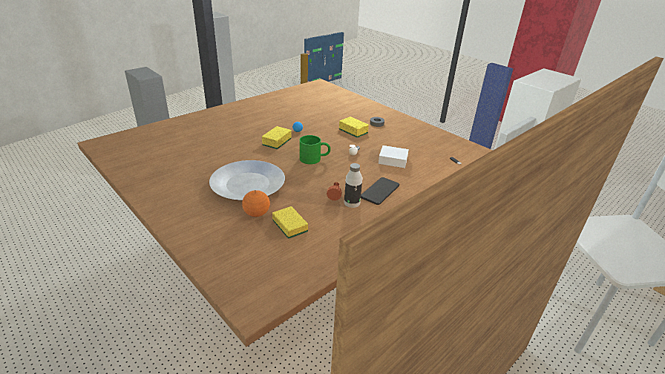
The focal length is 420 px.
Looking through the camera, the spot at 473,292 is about 0.90 m away.
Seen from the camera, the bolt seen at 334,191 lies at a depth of 1.33 m.
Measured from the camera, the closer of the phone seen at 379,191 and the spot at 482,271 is the spot at 482,271.
